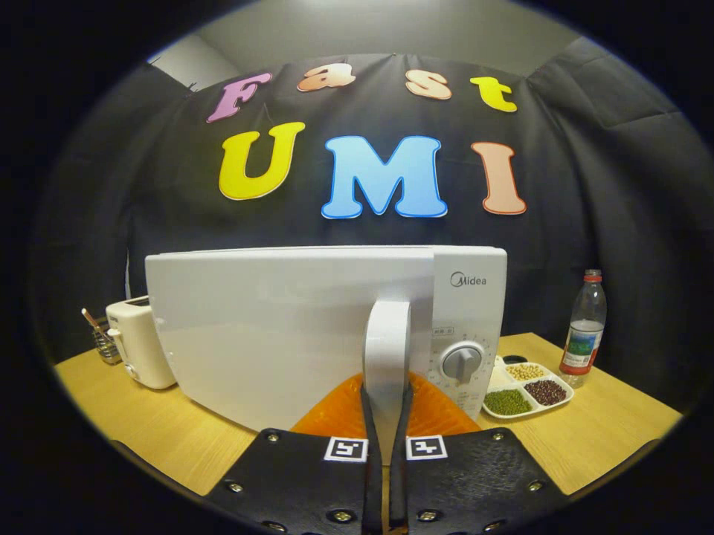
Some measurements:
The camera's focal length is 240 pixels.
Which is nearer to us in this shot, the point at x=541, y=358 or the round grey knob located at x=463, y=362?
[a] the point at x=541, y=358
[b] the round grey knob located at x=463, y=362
[b] the round grey knob located at x=463, y=362

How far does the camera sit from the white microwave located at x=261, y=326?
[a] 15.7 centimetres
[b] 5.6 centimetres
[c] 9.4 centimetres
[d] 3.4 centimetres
[a] 15.7 centimetres

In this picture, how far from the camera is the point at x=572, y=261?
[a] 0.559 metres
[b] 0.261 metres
[a] 0.559 metres

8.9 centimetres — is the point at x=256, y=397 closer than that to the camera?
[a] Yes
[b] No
[b] No

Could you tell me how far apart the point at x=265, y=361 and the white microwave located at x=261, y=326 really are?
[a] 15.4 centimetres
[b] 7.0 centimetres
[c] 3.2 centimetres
[c] 3.2 centimetres

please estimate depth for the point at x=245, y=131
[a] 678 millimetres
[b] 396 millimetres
[a] 678 millimetres

